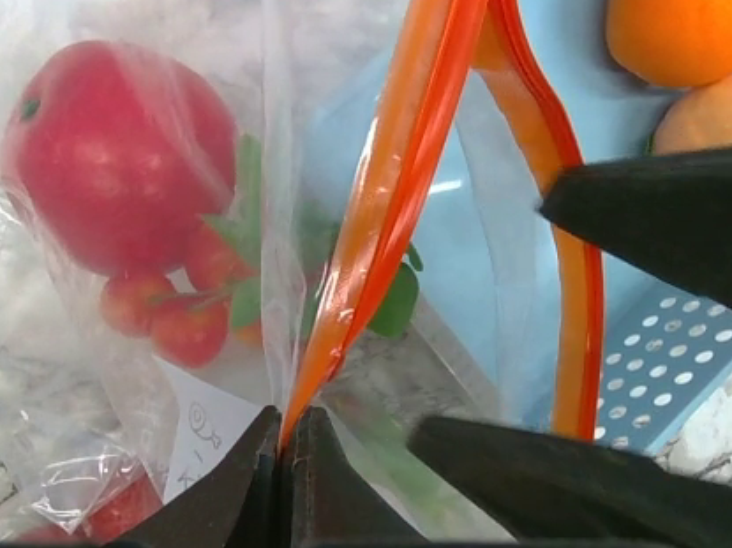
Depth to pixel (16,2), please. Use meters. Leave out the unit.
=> 0.29
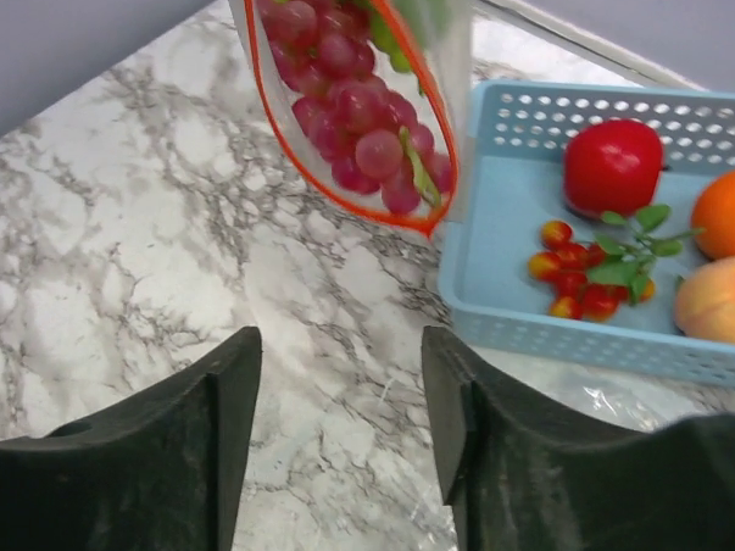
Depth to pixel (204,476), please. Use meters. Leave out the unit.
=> 0.09
